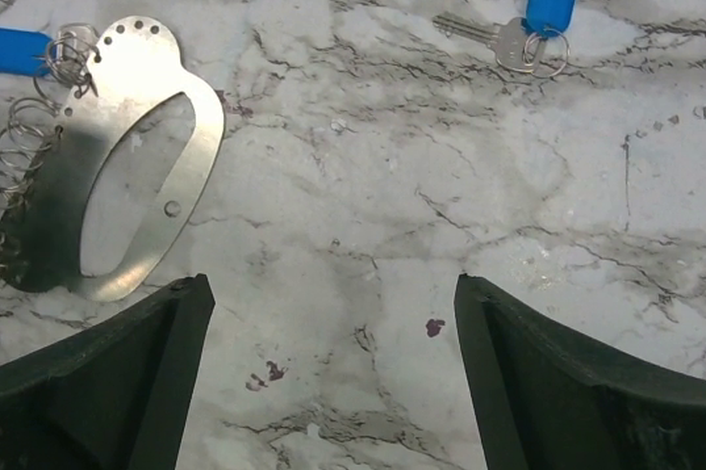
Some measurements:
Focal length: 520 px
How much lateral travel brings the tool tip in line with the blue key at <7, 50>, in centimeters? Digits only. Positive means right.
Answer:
-16.8
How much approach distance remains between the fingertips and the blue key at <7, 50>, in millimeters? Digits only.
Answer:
155
